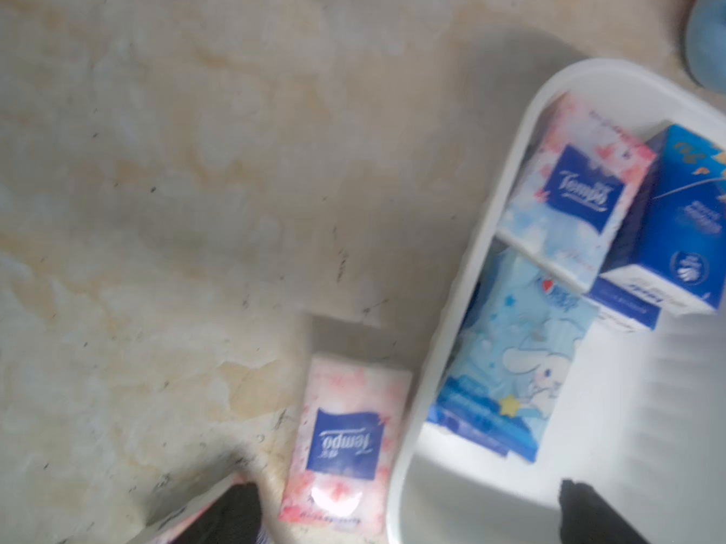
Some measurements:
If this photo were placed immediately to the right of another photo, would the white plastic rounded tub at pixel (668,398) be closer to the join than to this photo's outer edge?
no
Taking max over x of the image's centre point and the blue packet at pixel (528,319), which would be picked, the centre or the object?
the object
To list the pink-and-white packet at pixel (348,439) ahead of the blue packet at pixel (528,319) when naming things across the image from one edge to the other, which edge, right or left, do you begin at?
left
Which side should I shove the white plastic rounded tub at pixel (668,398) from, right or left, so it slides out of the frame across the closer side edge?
left
